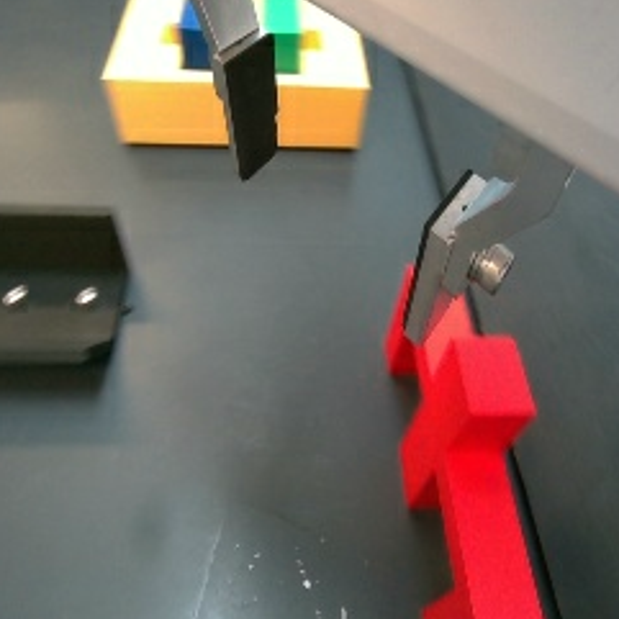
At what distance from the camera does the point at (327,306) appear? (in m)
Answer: It's 0.315 meters away.
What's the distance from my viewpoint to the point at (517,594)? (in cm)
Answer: 16.8 centimeters or so.
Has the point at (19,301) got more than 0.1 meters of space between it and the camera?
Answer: yes
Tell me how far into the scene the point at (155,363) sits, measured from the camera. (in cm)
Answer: Maybe 28.2 centimeters.
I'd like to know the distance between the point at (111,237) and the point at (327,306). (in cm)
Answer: About 16.4 centimeters apart.
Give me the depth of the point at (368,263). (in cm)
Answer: About 33.9 centimeters.
